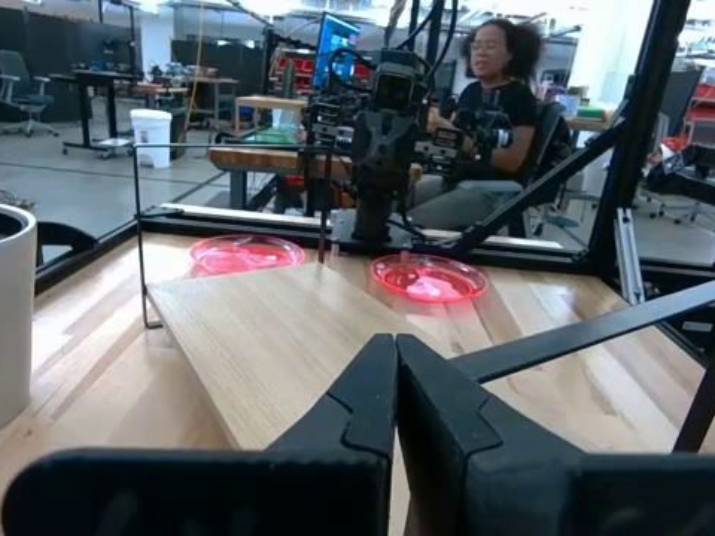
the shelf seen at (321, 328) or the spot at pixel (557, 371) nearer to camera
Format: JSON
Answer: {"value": "shelf seen at (321, 328)"}
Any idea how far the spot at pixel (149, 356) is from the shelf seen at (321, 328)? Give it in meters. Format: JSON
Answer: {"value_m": 0.164}
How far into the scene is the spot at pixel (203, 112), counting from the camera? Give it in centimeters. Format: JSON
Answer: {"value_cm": 467.0}
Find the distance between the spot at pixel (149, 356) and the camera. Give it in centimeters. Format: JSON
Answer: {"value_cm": 44.2}
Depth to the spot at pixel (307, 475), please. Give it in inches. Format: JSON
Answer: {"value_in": 1.3}
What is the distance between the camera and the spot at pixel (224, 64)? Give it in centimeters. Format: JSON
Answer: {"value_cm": 459.9}
